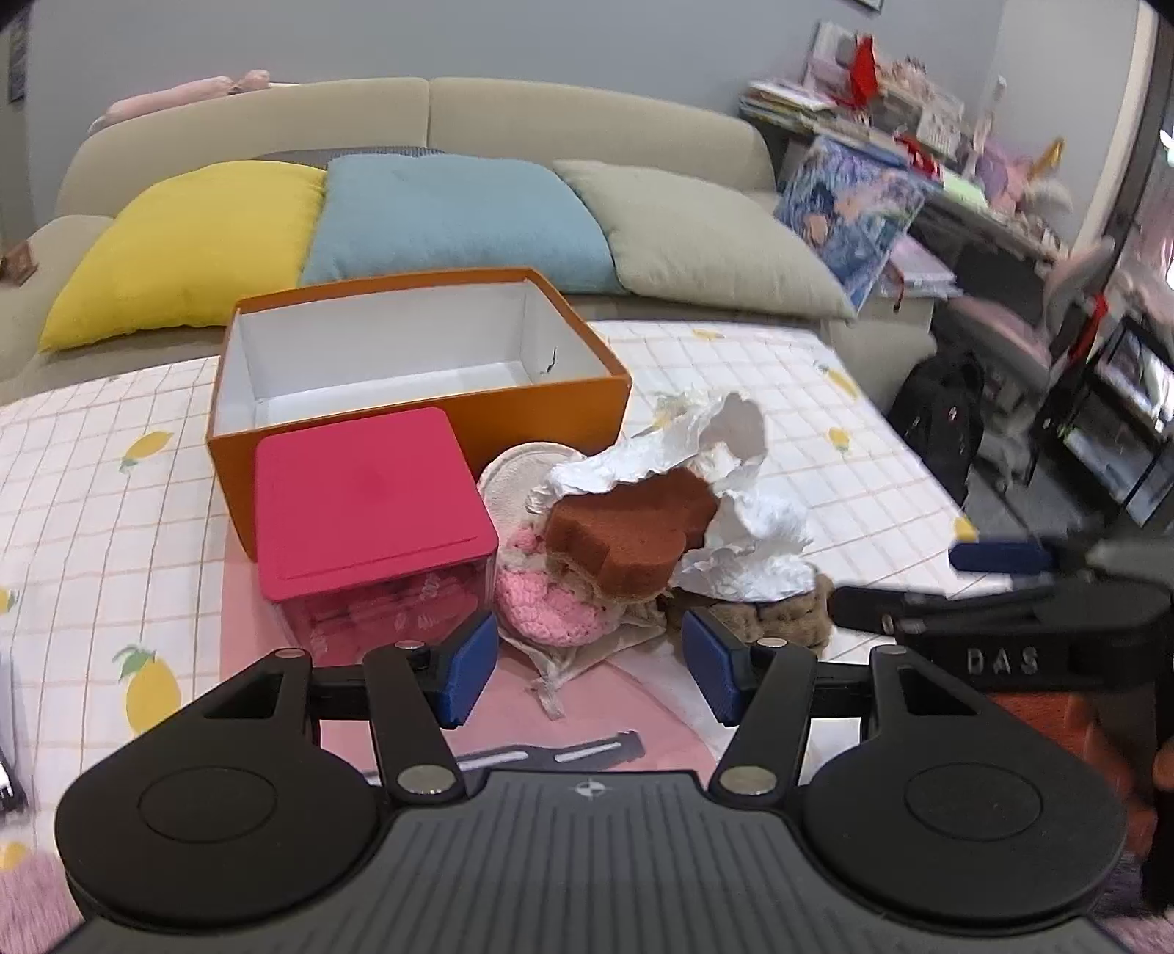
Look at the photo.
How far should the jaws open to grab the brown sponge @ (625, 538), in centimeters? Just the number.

8.4

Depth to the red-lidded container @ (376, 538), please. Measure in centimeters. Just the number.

24.0

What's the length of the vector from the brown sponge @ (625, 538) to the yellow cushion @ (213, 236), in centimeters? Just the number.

63.0

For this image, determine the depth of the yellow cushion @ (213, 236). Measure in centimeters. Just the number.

50.3

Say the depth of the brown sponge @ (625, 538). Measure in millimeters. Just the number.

272

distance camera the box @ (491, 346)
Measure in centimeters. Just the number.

53.6

